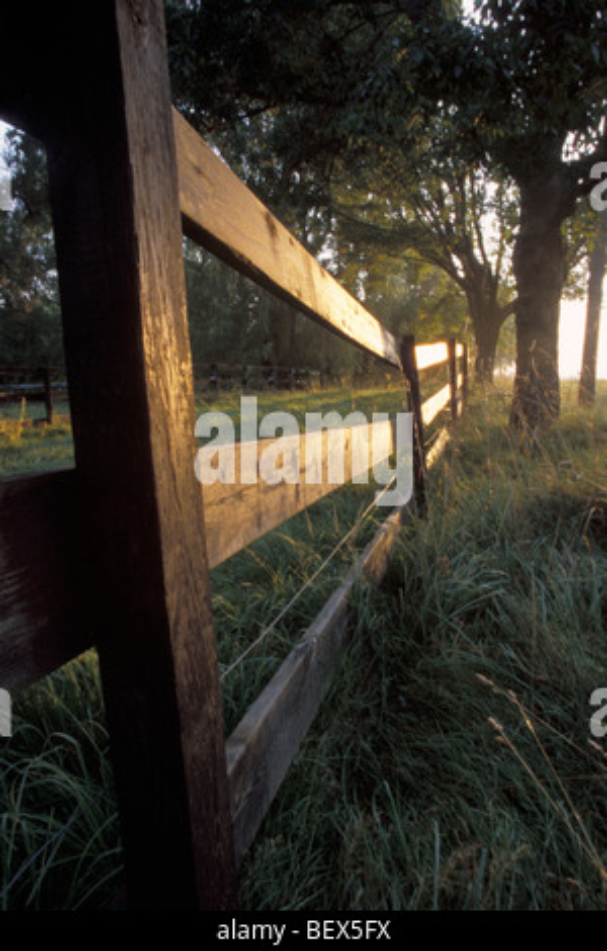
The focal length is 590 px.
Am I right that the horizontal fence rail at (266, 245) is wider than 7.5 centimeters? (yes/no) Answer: Yes
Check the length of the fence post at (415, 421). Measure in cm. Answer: Looks like 117 centimeters.
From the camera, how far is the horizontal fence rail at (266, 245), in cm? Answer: It's about 150 centimeters away.
